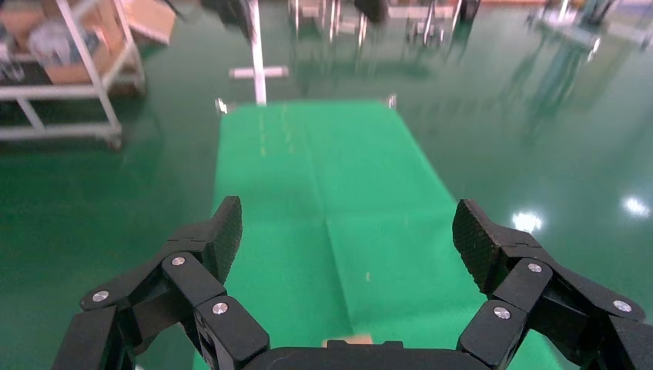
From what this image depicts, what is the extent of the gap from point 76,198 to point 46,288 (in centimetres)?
47.1

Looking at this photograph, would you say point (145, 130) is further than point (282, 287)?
Yes

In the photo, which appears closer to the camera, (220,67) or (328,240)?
(328,240)

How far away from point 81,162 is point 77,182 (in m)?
0.162

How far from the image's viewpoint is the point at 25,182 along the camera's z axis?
1.583 meters

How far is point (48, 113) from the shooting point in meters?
1.865

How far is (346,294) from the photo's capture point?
0.630 meters

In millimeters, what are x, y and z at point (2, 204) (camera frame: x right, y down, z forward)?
(-1442, 70, 1474)

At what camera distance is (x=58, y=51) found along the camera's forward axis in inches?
58.11

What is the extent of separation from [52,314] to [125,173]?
72.1 cm

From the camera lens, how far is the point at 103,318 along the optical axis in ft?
0.260

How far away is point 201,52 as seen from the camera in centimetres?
276.5

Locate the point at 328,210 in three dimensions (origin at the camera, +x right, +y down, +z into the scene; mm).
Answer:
(-1, 50, 793)

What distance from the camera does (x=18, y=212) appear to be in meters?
1.439

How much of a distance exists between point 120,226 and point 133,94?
1212 millimetres

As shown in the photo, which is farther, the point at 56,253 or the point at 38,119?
the point at 38,119

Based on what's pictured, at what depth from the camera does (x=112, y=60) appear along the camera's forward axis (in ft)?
5.657

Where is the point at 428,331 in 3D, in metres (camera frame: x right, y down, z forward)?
(0.171, 0.243, 0.572)

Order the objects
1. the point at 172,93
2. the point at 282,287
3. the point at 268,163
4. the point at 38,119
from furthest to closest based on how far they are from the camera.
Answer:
the point at 172,93 > the point at 38,119 > the point at 268,163 > the point at 282,287

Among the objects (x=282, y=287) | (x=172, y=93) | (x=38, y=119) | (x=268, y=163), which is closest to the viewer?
(x=282, y=287)

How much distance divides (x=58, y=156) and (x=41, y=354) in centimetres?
110.5

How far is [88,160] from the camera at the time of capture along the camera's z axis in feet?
5.571

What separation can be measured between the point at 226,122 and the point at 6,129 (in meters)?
1.450
